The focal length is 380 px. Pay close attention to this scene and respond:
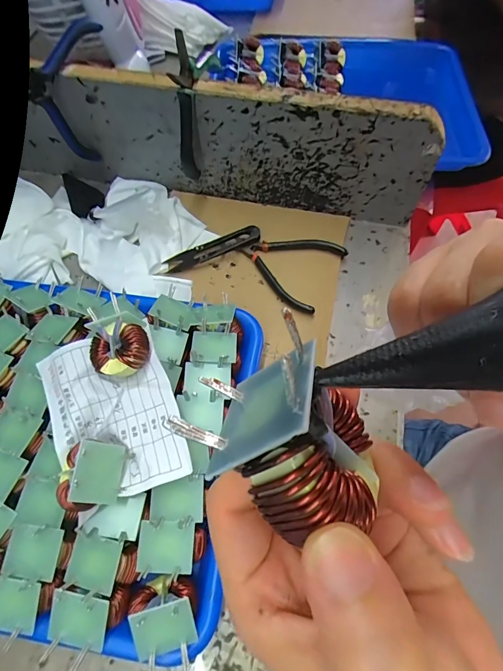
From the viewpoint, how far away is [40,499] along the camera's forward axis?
0.258 m

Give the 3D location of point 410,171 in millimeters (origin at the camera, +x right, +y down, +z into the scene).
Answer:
(149, -153, 359)

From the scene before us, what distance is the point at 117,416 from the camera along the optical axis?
0.885 feet

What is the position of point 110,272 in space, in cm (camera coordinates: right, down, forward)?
(-14.3, -6.4, 38.9)

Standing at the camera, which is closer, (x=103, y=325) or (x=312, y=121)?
(x=103, y=325)

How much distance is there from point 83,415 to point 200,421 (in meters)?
0.083

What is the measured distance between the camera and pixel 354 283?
389 mm

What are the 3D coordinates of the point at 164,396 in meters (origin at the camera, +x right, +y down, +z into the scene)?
(-0.062, 0.043, 0.272)

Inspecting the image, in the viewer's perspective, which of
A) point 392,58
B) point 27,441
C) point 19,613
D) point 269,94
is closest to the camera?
point 19,613

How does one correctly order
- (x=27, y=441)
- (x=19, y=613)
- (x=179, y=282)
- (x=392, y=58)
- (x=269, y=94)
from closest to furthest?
(x=19, y=613), (x=27, y=441), (x=269, y=94), (x=179, y=282), (x=392, y=58)

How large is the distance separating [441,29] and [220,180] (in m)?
0.544

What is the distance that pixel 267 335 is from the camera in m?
0.359

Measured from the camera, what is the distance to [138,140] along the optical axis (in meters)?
0.395

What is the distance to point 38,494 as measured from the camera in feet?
0.851

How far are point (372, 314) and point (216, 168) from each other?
0.731 ft

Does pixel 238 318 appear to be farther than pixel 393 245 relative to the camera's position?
No

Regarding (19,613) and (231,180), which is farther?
(231,180)

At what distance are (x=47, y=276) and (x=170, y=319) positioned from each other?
6.36 inches

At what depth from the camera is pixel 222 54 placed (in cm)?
52.9

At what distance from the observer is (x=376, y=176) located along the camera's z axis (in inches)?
14.61

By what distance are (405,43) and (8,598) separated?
0.727 m

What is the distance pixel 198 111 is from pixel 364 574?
381 millimetres

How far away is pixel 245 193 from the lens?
428 mm
